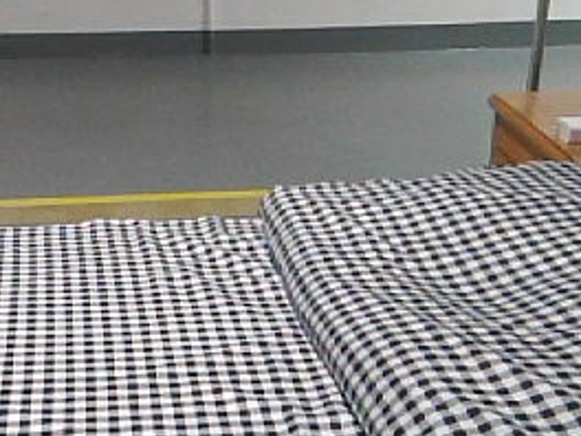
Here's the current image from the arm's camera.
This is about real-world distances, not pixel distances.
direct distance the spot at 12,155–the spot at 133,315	2.40 m
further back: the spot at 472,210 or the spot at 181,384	The spot at 472,210
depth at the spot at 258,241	1.37 m
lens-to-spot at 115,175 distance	3.27 m
